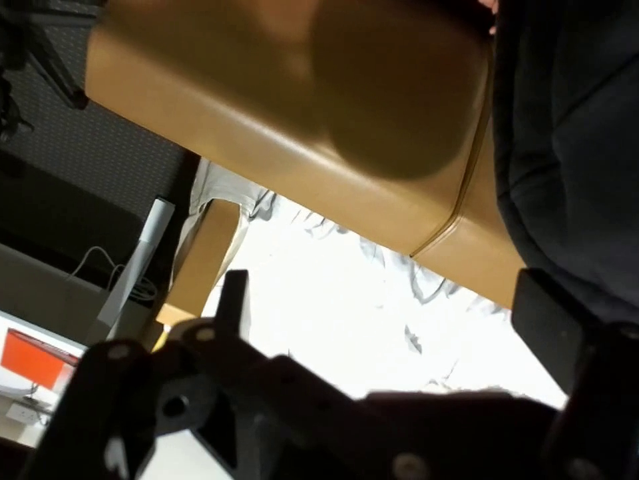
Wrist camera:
Question: Could you check which is nearer to the camera, the spot at pixel column 339, row 282 or the spot at pixel column 83, row 267?
Answer: spot at pixel column 339, row 282

Question: Could you check which is nearer to the camera, the spot at pixel column 5, row 118 or the spot at pixel column 15, row 321?
Answer: spot at pixel column 5, row 118

Question: Could you check which is nearer to the camera, the spot at pixel column 86, row 437 or the spot at pixel column 269, row 272?
Answer: spot at pixel column 86, row 437

Question: Let me check the distance from the spot at pixel column 339, row 282 to the spot at pixel column 481, row 315. [centimeters] No need to be exact.
Answer: 35

Question: How far from the camera would you say the spot at pixel column 481, row 315 is? [centimeters] No need to be exact.
Answer: 119

Question: What's the distance between the spot at pixel column 83, row 267 and the spot at pixel column 5, row 118? [centimeters] No need to be exact.
Answer: 141

